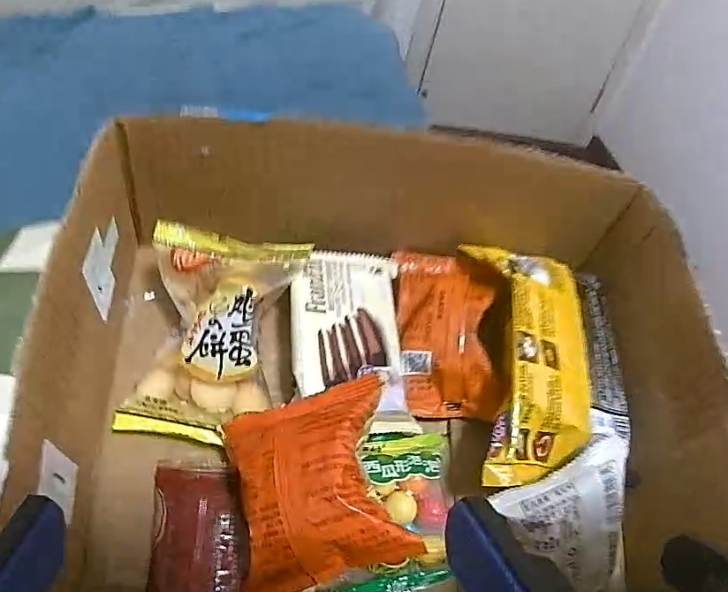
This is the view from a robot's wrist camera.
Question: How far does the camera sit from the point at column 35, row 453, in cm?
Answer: About 16.6 centimeters

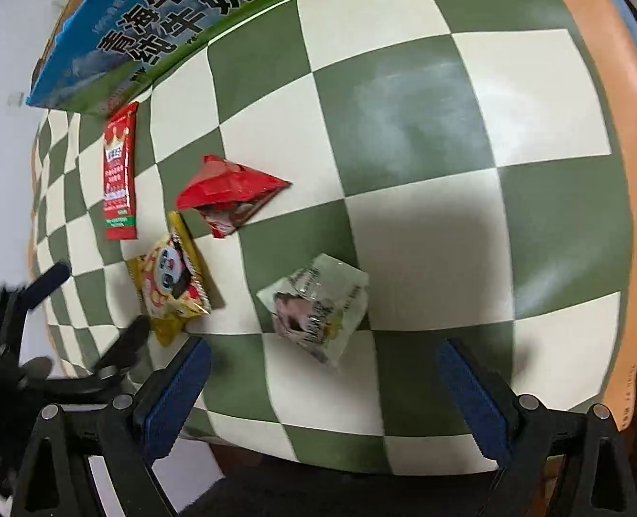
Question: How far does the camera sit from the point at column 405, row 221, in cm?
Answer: About 15.2 centimeters

